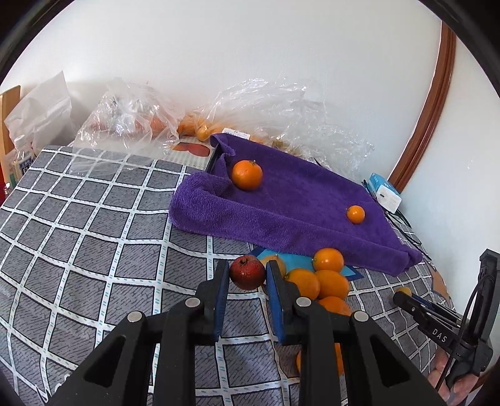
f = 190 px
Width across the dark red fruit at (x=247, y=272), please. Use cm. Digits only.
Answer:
2.1
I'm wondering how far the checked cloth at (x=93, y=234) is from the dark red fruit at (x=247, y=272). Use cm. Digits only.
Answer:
14.3
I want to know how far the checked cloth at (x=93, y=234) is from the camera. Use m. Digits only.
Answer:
0.133
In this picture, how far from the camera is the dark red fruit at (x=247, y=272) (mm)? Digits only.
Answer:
109
